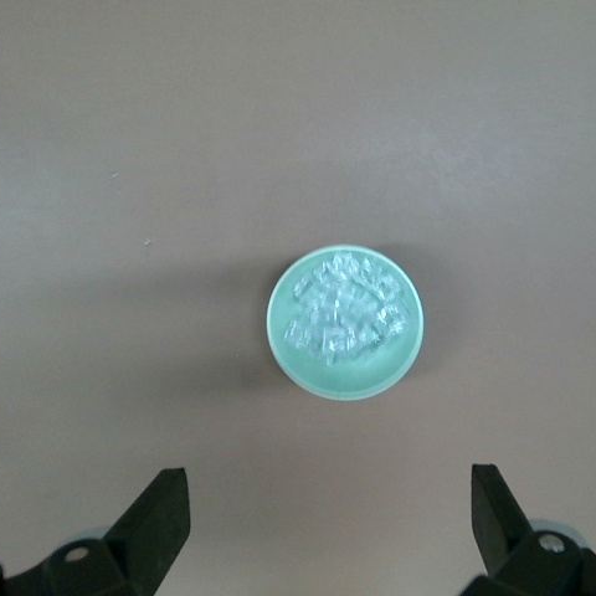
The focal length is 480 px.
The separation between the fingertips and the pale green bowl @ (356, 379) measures 27.5 centimetres.
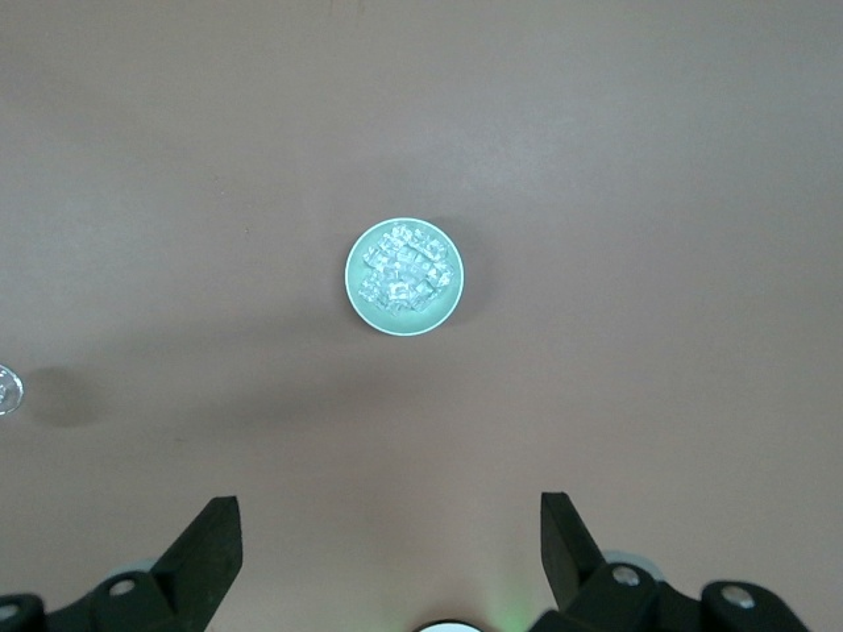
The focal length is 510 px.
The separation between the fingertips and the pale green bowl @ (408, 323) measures 44.5 centimetres.
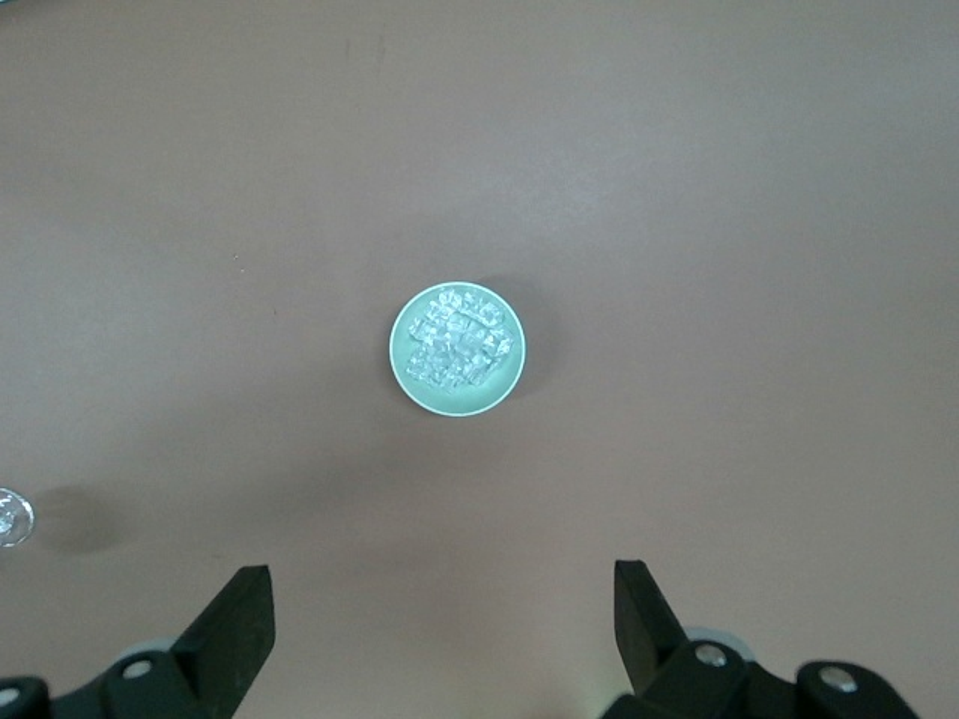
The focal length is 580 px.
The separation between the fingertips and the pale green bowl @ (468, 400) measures 43.6 centimetres.
